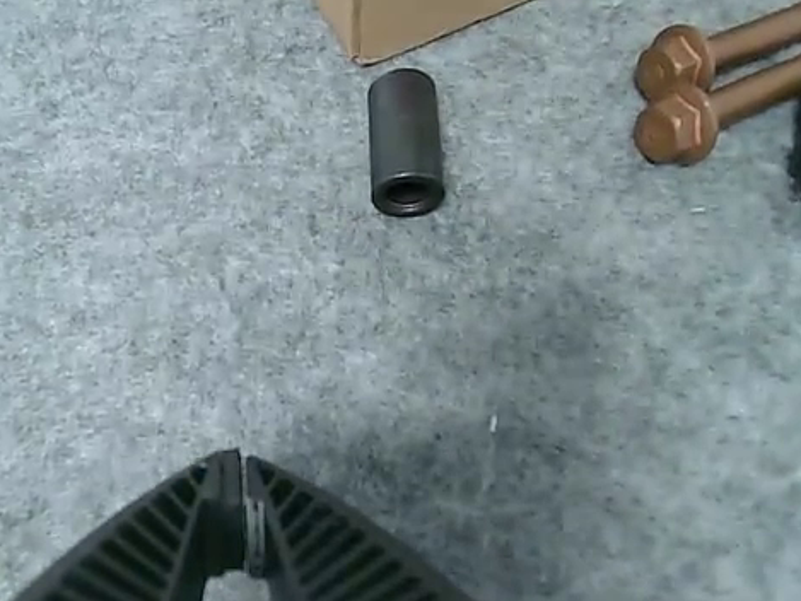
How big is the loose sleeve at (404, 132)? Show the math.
Real size ≈ 3.8 cm
Opposite edges: (401, 68), (409, 215)
Size in the image = √((409 - 401)² + (215 - 68)²) = 147 px
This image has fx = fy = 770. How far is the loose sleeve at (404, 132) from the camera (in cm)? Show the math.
Distance from the camera = focal length × real size / size in the image = 770 × 3.8 / 147 = 19.9 cm
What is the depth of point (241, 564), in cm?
11.8
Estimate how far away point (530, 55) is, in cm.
22.0
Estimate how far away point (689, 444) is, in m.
0.169
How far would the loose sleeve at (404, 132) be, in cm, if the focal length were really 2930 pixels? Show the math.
Distance from the camera = focal length × real size / size in the image = 2930 × 3.8 / 147 = 75.7 cm
